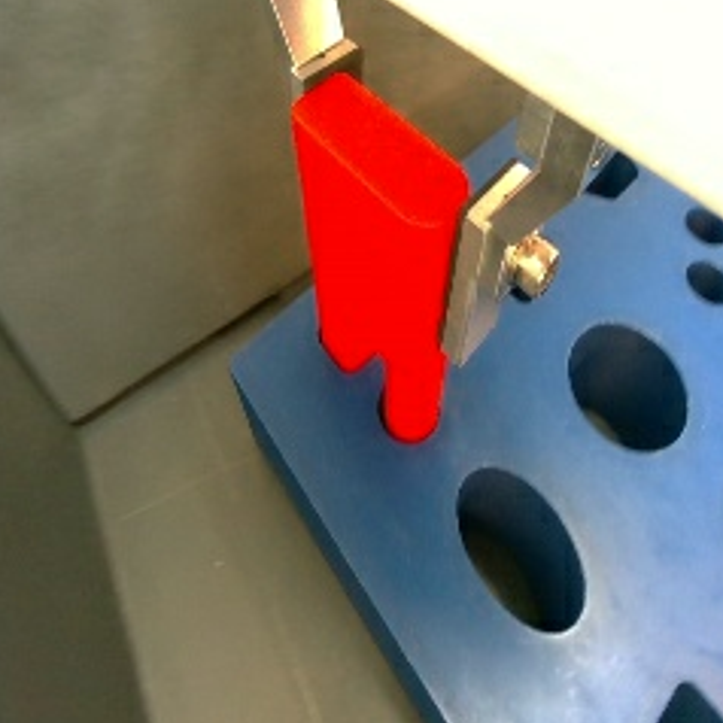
How far does pixel (715, 232) lie from the point of view of this shot?
Approx. 226 millimeters
Depth estimate for pixel (323, 520), please.
Approx. 162 millimeters
Between pixel (685, 554) and pixel (147, 326), what's closest to the camera?
Pixel (685, 554)
What is the depth value of pixel (435, 539)?
Approx. 160 millimeters
